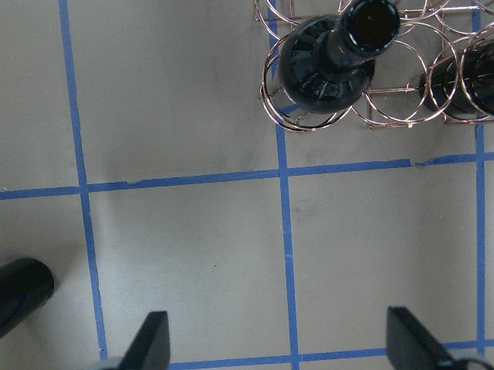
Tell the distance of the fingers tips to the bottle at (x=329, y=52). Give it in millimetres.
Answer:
~148 mm
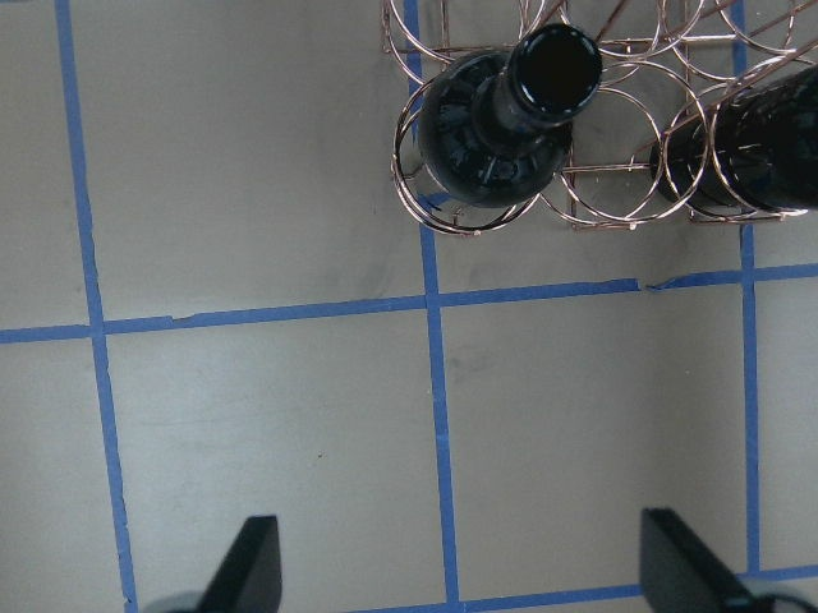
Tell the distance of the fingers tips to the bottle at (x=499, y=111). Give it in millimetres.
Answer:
~138 mm
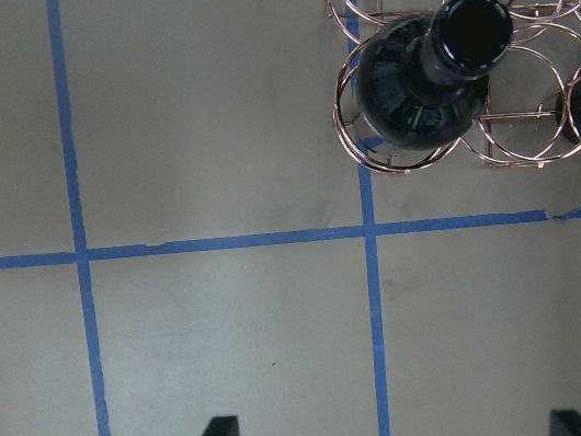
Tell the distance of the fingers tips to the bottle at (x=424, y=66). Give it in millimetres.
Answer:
~138 mm
